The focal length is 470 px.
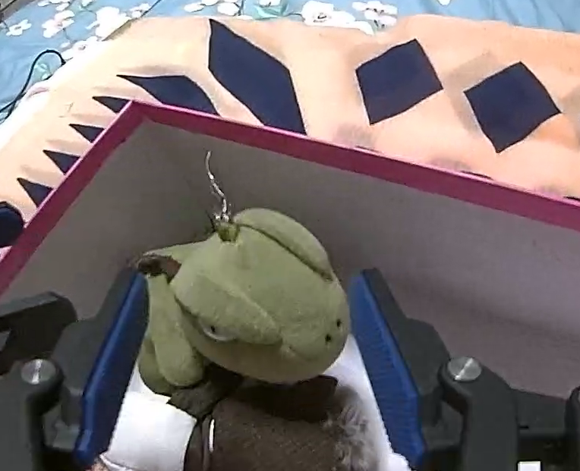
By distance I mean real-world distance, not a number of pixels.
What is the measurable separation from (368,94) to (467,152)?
8.5 centimetres

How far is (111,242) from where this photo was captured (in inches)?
8.38

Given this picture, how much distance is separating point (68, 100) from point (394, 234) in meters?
0.37

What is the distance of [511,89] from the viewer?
10.15 inches

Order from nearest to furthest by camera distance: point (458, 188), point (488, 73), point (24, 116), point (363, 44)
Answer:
1. point (458, 188)
2. point (488, 73)
3. point (363, 44)
4. point (24, 116)

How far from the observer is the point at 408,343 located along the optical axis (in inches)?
3.62

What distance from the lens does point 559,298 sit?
6.07 inches

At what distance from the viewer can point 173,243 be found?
0.808 feet

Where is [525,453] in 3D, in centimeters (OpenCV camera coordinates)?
(4.5, 4.3, 7.4)

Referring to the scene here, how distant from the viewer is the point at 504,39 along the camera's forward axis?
0.921ft

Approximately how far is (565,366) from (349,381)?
9.8cm

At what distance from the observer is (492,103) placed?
0.26 meters

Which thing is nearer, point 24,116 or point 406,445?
point 406,445

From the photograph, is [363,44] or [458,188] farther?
[363,44]

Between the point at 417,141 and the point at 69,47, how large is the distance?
65.4 cm

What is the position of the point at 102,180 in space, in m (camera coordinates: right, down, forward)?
(-0.084, -0.023, 0.196)

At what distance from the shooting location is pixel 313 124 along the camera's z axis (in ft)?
0.99

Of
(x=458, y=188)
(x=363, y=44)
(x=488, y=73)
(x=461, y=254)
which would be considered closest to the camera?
(x=458, y=188)

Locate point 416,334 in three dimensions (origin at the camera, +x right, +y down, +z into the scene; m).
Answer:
(0.027, 0.021, 0.095)

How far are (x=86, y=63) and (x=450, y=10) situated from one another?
439 mm

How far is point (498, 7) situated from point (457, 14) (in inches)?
2.34

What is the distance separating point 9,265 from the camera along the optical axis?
170mm
